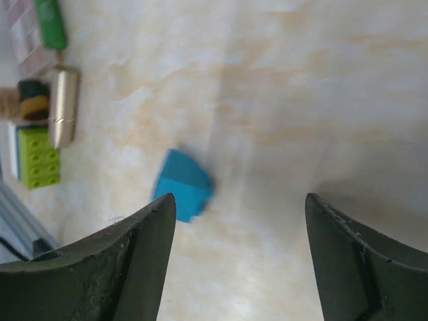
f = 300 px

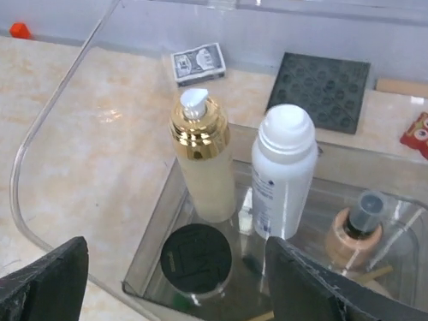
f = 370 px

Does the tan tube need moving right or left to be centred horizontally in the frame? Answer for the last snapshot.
left

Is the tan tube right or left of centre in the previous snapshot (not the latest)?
left

